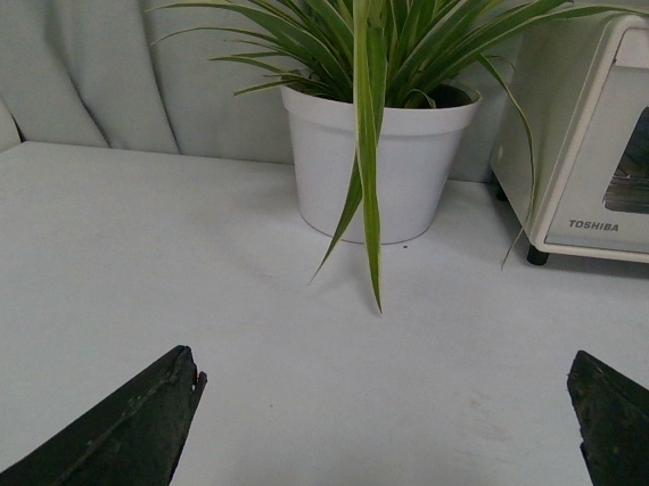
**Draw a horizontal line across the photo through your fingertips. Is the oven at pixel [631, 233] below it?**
no

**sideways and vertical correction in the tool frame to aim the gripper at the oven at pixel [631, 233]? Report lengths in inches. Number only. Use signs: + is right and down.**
(9.0, 3.2)

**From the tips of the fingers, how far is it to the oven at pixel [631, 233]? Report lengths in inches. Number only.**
13.7

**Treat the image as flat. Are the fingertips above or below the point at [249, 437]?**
above

